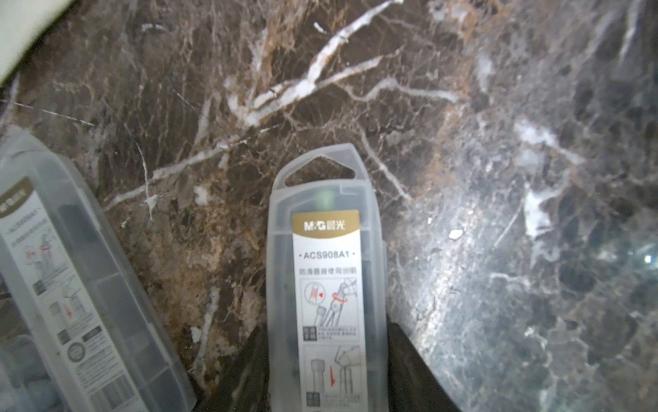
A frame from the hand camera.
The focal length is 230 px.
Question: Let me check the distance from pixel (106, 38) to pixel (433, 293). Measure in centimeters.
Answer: 19

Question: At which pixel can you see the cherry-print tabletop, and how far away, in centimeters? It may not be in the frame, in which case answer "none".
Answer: none

